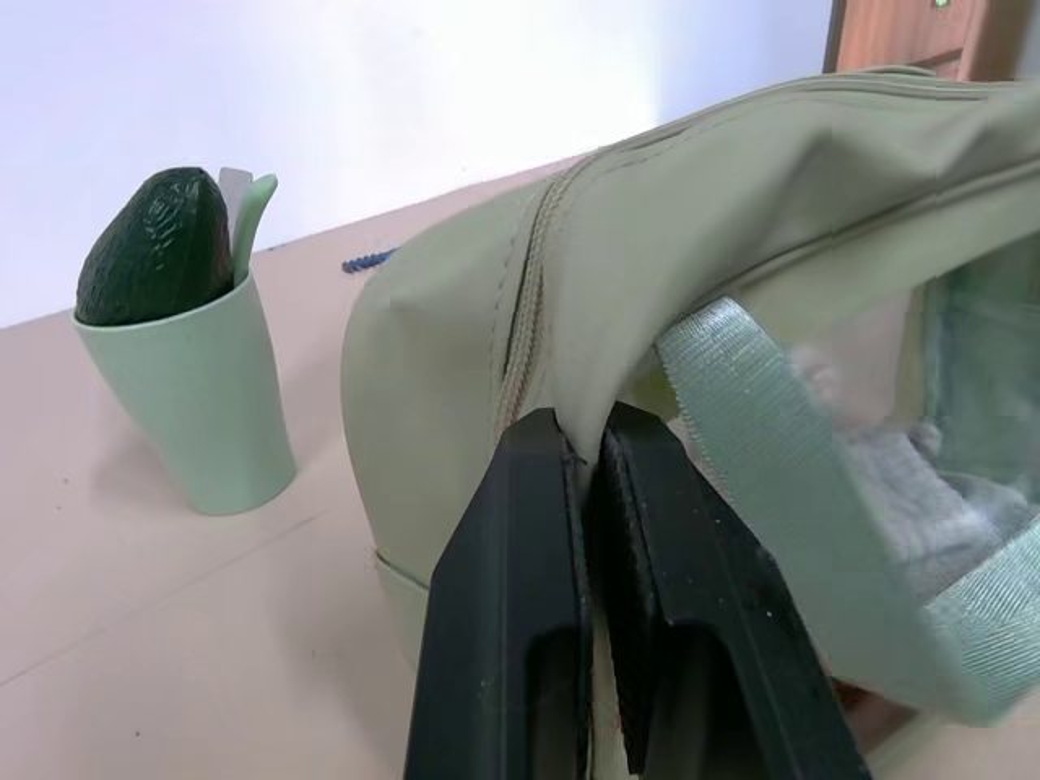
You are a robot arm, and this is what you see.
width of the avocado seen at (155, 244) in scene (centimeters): 5.3
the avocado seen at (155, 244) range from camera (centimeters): 24.6
